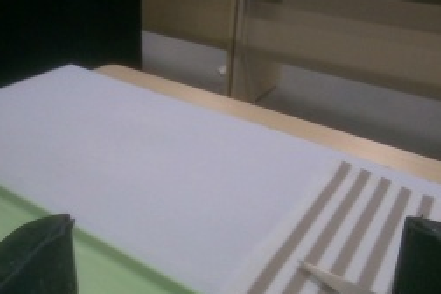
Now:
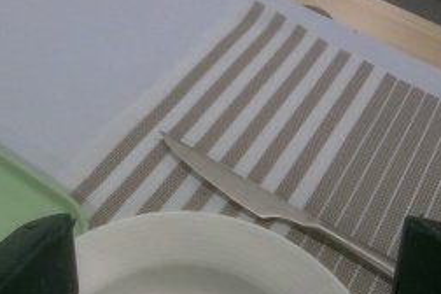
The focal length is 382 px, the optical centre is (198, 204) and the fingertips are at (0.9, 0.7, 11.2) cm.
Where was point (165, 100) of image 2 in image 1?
[292, 234]
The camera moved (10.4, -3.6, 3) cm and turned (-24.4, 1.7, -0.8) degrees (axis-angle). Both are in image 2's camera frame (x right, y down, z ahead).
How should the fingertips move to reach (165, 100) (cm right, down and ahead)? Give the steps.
In image 1: (292, 234)
Lens distortion: small
Without the rotation = (292, 234) rotated by (24.4, -1.7, 0.8) degrees = (286, 67)
Disparity in x = 286 - 165 = 121 px
Pixels from centre = 286 - 198 = 88 px
Depth = (focal length · move right - pixels from centre · move ahead) / disparity = (382 · 10.4 - 88 · 3) / 121 = (3972.8 - 264) / 121 = 3708.8 / 121 = 30.7 cm
Right of the camera = (x - centre x) · depth / focal length = (165 - 198) · 30.7 / 382 = -2.7 cm
Down from the camera = (y - centre y) · depth / focal length = (100 - 204) · 30.7 / 382 = -8.4 cm
Offset = (right, down, depth) - fingertips = (-2.7, -8.4, 30.7) - (0.9, 0.7, 11.2) = (-3.6, -9.1, 19.5) cm
If I closed now, would that point be between the fingertips? no
